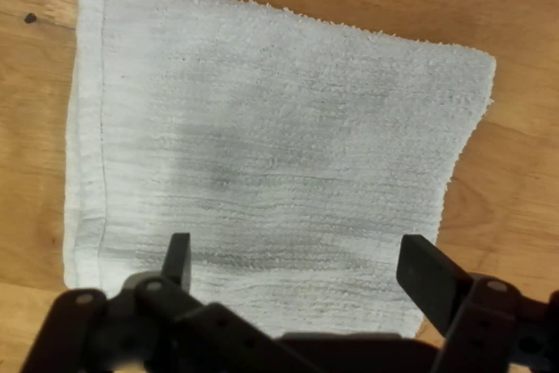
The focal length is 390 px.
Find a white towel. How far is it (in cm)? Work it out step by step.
Location: (271, 125)
Opposite edges: (67, 127), (441, 206)
Size in pixels = sqrt((441 - 67)^2 + (206 - 127)^2) = 382 px
Actual size: about 22.0 cm
Depth = focal length * actual size / size in pixels = 390 * 22.0 / 382 = 22.5 cm
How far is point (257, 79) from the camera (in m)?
0.209
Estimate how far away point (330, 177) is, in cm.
22.4
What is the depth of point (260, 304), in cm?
24.7
